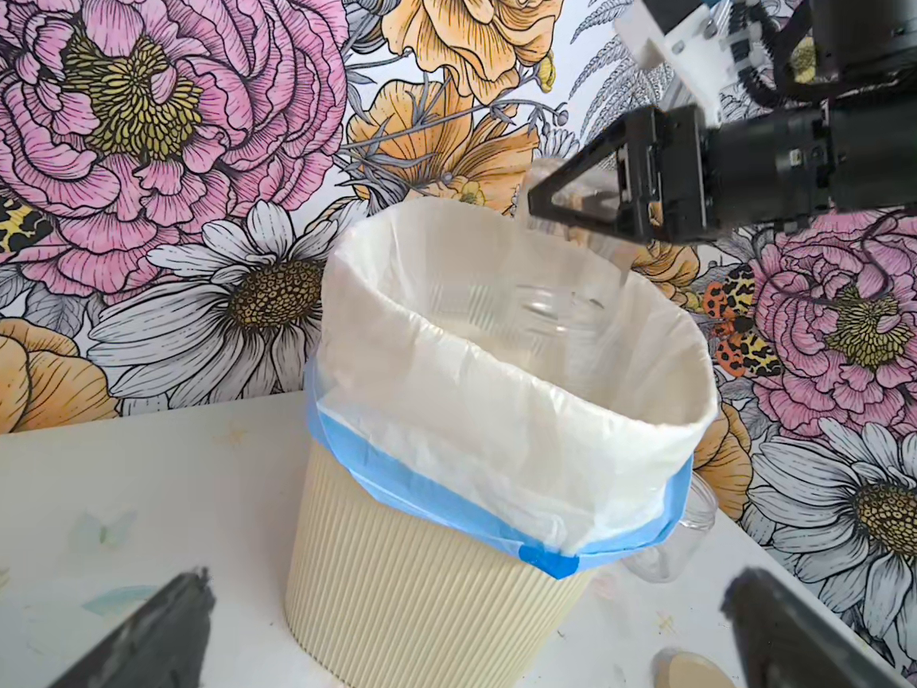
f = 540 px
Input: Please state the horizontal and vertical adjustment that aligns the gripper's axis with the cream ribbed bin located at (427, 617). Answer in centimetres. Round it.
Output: left 3 centimetres, down 24 centimetres
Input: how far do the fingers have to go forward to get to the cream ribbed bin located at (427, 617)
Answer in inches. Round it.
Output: 6 inches
